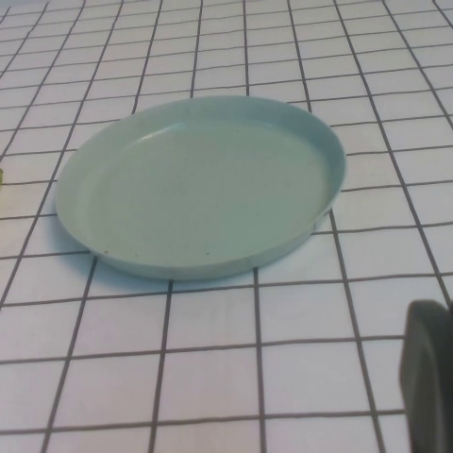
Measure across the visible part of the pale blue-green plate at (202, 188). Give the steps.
Real span ≈ 18.1 cm
Edge pixels: (57, 206), (344, 170)
Span in the image = sqrt((344 - 57)^2 + (206 - 170)^2) = 289 px
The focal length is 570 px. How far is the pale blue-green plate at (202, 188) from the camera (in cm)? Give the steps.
Distance from the camera = focal length * real span / span in the image = 570 * 18.1 / 289 = 35.7 cm
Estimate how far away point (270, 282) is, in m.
0.31
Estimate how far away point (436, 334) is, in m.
0.10
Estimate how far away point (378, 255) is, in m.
0.32
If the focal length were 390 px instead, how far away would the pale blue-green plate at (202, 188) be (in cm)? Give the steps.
Distance from the camera = focal length * real span / span in the image = 390 * 18.1 / 289 = 24.4 cm
